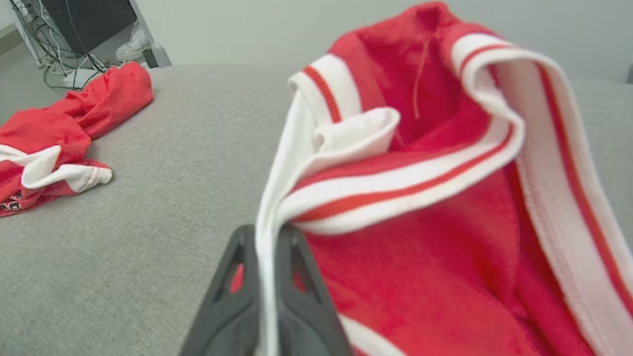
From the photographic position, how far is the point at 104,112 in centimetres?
44.8

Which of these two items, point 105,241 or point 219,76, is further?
point 219,76

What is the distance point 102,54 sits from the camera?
74.07 inches

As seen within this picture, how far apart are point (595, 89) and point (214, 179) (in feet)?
0.96

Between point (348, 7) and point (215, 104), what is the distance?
0.38m

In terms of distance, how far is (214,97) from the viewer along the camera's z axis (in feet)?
1.53

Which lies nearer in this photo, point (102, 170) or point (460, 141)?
point (460, 141)

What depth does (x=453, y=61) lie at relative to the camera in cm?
11.9

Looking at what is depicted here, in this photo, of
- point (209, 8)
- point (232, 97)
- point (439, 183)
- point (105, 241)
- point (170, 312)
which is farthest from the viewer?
point (209, 8)

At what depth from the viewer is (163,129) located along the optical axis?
0.43 meters

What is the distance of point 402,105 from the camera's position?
129mm

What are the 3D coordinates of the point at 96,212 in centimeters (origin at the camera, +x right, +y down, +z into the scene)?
(-18.1, 2.7, 33.8)

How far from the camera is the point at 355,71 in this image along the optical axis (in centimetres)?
12.4

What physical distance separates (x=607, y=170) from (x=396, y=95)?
7.66 inches

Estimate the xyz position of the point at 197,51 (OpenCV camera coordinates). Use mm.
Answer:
(-280, -298, 1015)

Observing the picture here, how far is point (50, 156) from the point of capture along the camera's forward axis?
0.36m

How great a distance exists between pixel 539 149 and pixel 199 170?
0.27 meters

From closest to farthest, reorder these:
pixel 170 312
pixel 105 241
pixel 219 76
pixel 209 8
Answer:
pixel 170 312 → pixel 105 241 → pixel 219 76 → pixel 209 8

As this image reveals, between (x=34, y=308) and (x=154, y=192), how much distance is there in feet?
0.40

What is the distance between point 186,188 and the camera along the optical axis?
330 millimetres

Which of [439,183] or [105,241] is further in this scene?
[105,241]

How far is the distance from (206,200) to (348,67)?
0.698 ft

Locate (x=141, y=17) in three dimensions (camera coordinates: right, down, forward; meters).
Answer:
(-0.430, -0.396, 1.049)
